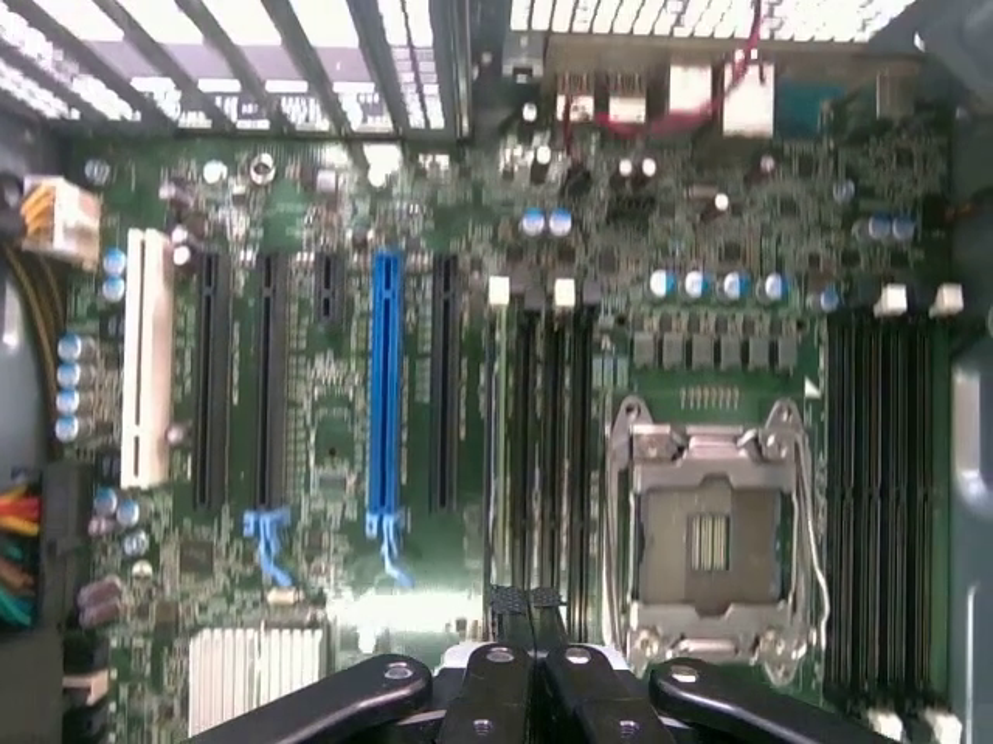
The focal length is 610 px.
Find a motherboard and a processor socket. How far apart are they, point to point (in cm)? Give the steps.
Motherboard: at (326, 420), depth ~ 21.7 cm
Processor socket: at (708, 544), depth ~ 21.7 cm
Gap in the image plane ~ 14.3 cm
Depth gap = 21.7 - 21.7 = 0.0 cm
Straight-line distance = sqrt(gap in the image plane**2 + depth gap**2) = sqrt(14.3**2 + 0.0**2) = 14.3 cm
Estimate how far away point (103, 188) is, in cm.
21.6
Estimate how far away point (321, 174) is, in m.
0.218
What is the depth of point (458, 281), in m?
0.215
